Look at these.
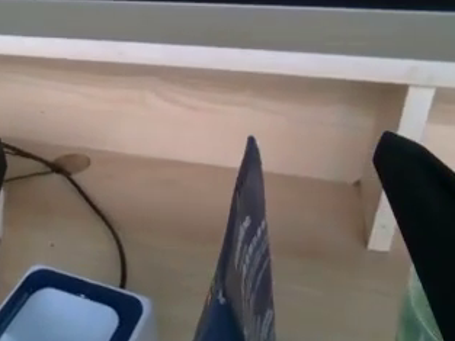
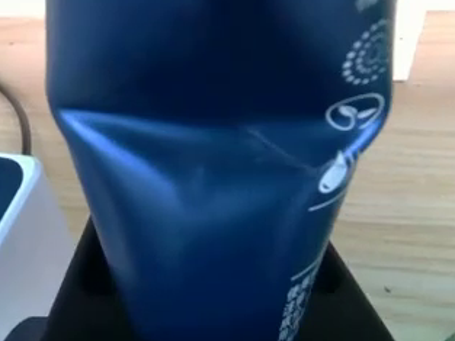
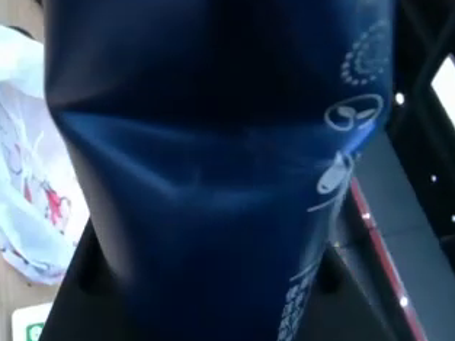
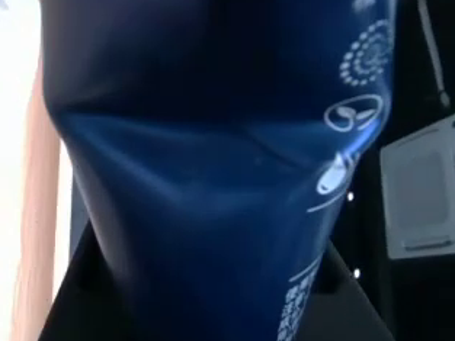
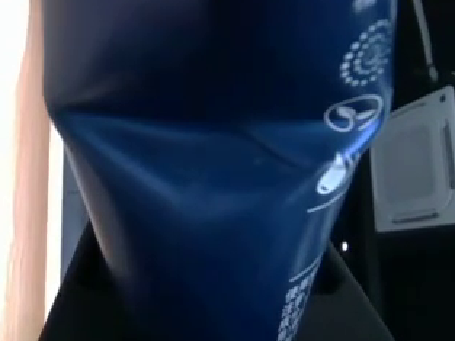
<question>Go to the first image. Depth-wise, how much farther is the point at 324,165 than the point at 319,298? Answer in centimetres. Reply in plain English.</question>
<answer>Taking the point at 319,298 as the reference, the point at 324,165 is farther away by 13.0 centimeters.</answer>
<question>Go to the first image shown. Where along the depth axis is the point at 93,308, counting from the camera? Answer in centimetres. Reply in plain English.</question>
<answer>Along the camera's viewing axis, the point at 93,308 is 28.1 centimeters out.</answer>
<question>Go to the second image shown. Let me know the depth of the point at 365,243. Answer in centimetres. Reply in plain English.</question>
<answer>The image puts the point at 365,243 at a depth of 21.0 centimeters.</answer>
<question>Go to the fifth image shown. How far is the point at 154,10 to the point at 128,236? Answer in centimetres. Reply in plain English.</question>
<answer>Measured point to point, the point at 154,10 and the point at 128,236 are 2.6 centimeters apart.</answer>
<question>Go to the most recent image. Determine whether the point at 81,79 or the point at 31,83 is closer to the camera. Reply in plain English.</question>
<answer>Comparing the point at 81,79 and the point at 31,83, the smaller distance from the camera belongs to the point at 81,79.</answer>
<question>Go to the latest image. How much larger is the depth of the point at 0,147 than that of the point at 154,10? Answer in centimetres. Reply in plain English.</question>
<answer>The range offset of the point at 0,147 beyond the point at 154,10 is 66.3 centimeters.</answer>
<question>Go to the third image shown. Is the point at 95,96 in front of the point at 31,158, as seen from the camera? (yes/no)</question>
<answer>Yes.</answer>
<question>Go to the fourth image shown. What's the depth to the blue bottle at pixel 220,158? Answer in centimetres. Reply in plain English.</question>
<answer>The blue bottle at pixel 220,158 has a depth from the camera of 5.2 centimeters.</answer>
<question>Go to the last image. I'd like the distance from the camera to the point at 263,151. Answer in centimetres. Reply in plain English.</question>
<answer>The point at 263,151 sits 5.3 centimeters from the camera.</answer>
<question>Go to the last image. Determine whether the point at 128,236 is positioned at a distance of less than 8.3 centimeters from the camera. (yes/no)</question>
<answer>Yes.</answer>
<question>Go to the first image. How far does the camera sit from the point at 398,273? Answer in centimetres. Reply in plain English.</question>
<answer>The point at 398,273 is at a depth of 41.1 centimeters.</answer>
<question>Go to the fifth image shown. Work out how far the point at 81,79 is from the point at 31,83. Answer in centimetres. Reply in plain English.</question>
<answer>Between the point at 81,79 and the point at 31,83, the distance is 76.7 centimeters.</answer>
